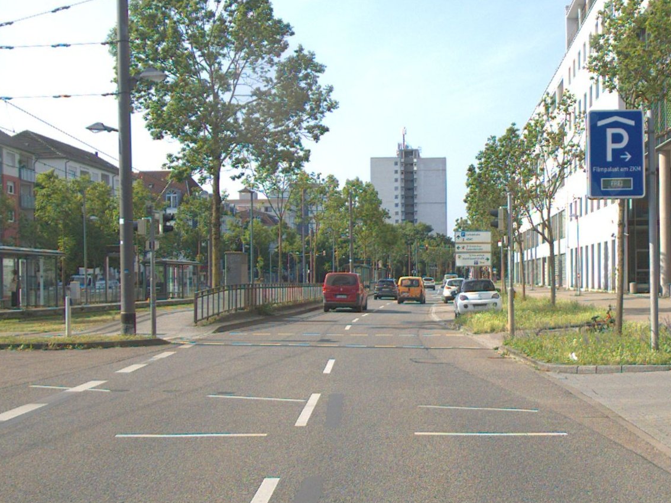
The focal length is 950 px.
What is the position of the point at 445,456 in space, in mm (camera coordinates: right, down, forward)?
(967, 1719, 8322)

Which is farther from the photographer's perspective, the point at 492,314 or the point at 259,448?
the point at 492,314

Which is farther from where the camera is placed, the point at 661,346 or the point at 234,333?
the point at 234,333

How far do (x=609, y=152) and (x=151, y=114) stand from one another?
18.5 metres

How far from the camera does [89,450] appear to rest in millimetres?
8926

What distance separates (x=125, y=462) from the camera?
8.30 meters

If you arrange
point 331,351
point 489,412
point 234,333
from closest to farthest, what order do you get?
point 489,412 → point 331,351 → point 234,333

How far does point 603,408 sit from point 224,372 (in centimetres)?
718

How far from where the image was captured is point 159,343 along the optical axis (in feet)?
75.6

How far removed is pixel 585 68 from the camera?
20423 millimetres

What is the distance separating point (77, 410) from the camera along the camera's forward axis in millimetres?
11667

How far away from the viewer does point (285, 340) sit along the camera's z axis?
25.1 meters

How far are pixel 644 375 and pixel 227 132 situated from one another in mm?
19161

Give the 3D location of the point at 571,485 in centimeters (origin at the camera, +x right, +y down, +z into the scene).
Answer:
(176, 167, 697)

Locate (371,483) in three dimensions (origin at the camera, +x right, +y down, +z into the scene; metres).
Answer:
(0.28, 1.72, 7.38)

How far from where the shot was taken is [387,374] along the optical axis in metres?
16.1

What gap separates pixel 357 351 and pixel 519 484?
14.2 meters

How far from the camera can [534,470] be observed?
774 centimetres

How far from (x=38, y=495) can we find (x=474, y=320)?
22003mm

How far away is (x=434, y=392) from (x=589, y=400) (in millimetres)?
2234

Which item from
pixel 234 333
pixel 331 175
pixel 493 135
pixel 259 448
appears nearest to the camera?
pixel 259 448

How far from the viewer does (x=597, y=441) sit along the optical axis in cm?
907

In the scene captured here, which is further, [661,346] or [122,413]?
[661,346]
